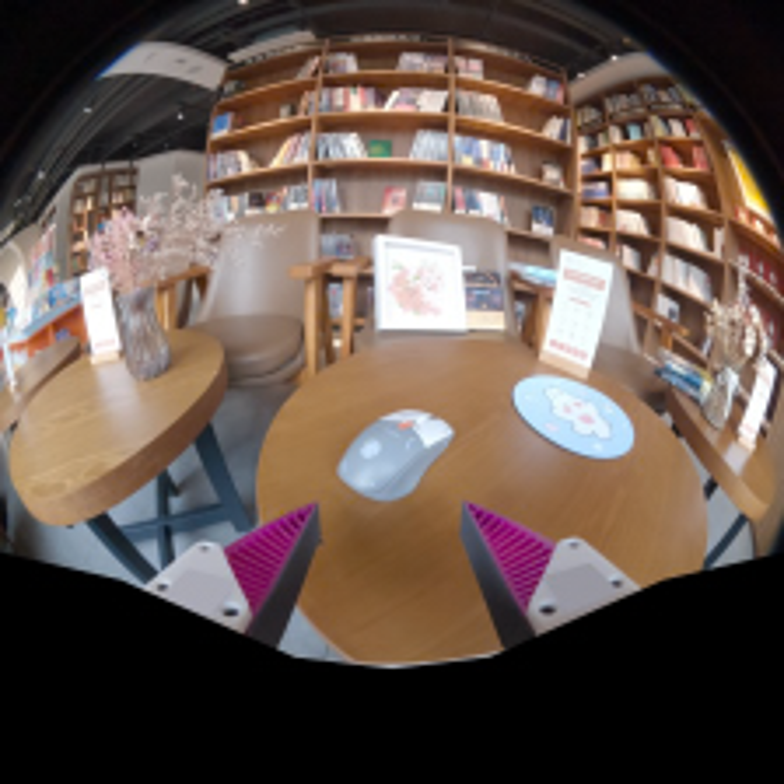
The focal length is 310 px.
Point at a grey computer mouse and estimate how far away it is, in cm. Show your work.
Location: (393, 453)
Edge pixels: (365, 431), (421, 473)
Apparent span = √((421 - 365)² + (473 - 431)²) = 70 px
True span ≈ 6.2 cm
Distance = focal length · true span / apparent span = 310 · 6.2 / 70 = 27.5 cm
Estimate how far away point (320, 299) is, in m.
0.86
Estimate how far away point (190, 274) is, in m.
0.96
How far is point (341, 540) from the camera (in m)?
0.21
